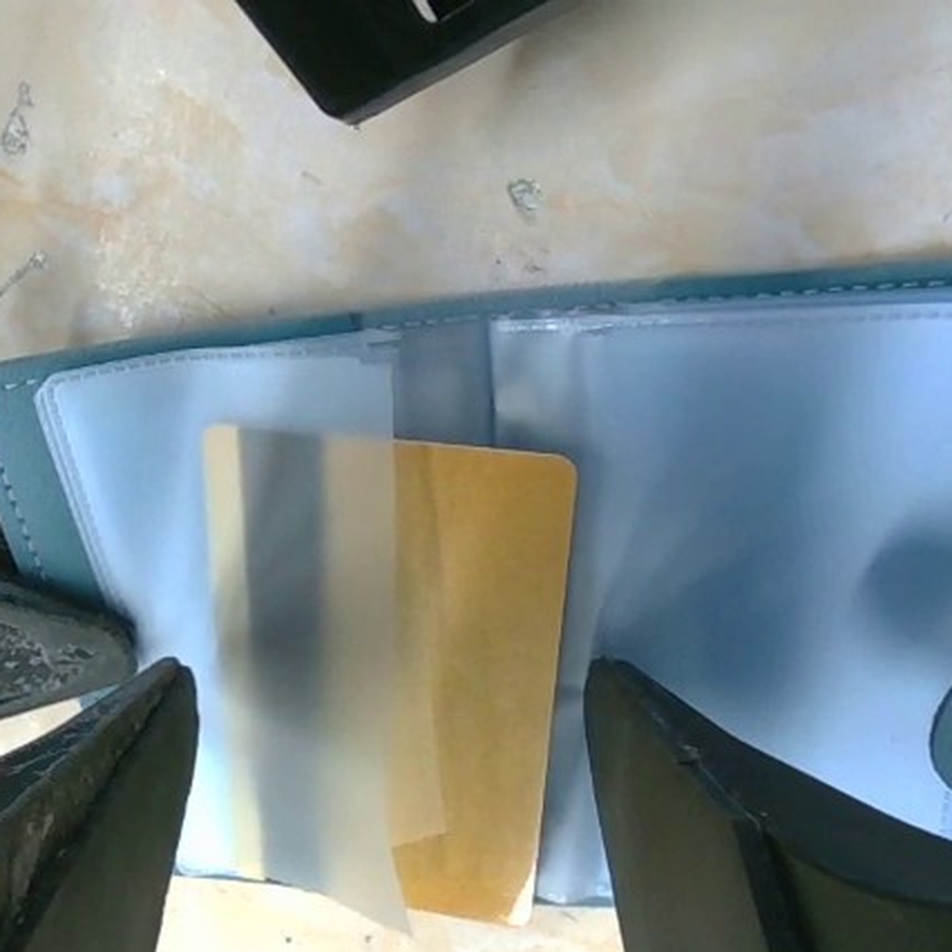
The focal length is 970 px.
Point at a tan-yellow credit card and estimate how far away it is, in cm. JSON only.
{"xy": [389, 541], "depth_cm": 14.0}
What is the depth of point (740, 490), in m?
0.131
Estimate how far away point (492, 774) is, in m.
0.149
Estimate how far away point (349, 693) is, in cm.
14.9
